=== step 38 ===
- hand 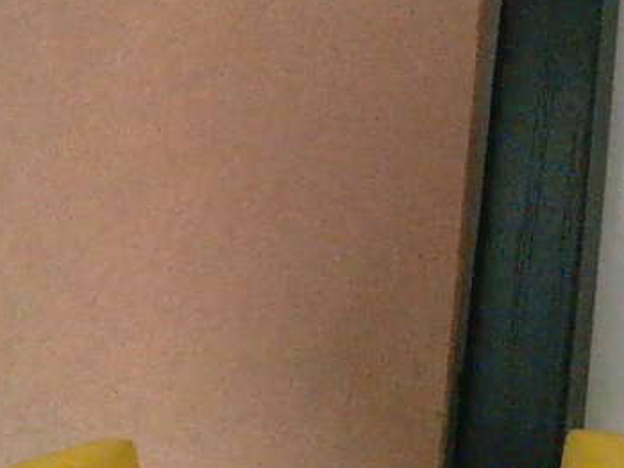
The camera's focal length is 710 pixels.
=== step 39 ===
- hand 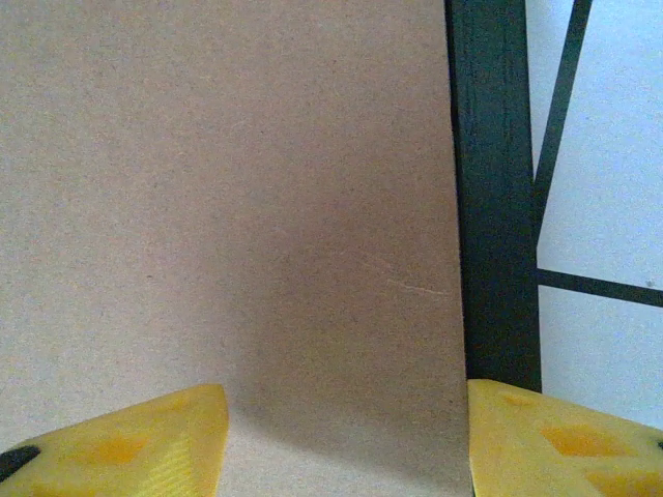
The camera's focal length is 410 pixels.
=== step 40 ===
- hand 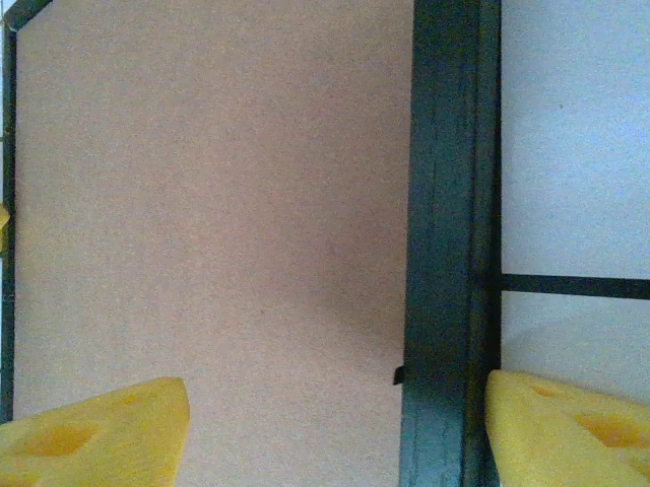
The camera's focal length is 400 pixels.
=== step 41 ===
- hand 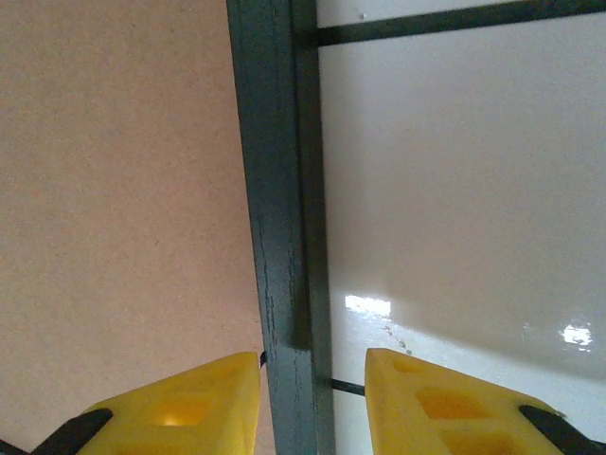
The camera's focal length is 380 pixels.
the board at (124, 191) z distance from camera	13 centimetres
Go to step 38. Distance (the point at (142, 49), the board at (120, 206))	4 centimetres
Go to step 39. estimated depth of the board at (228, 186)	11 centimetres
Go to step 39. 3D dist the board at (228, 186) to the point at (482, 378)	8 centimetres
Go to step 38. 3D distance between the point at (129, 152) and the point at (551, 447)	11 centimetres
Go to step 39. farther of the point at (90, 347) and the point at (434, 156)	the point at (90, 347)
